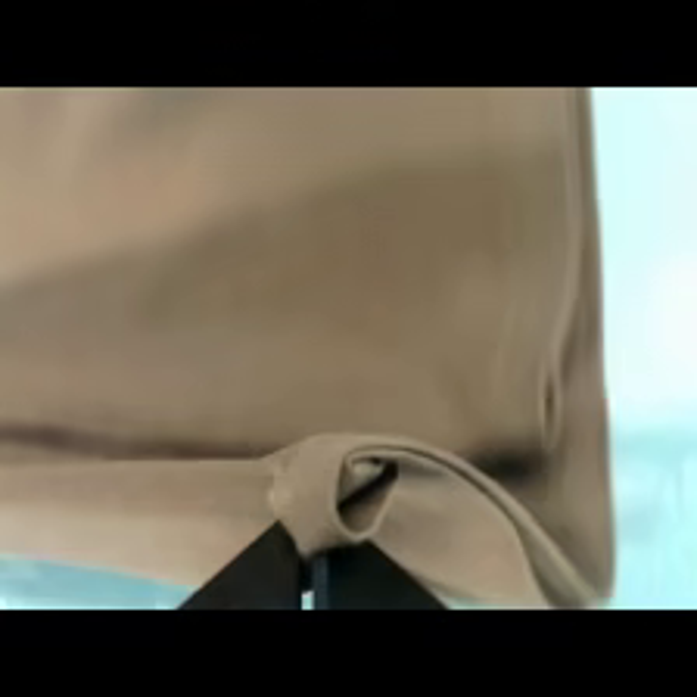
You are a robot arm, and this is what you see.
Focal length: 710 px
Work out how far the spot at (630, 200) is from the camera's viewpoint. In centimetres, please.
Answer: Estimated at 18.8 centimetres.
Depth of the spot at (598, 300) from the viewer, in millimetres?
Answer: Looks like 199 millimetres.
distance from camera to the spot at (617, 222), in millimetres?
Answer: 191 millimetres from the camera.
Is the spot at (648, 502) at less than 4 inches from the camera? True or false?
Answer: False.
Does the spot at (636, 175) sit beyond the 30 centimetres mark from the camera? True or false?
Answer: False.
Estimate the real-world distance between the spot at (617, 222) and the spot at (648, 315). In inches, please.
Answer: About 1.0 inches.
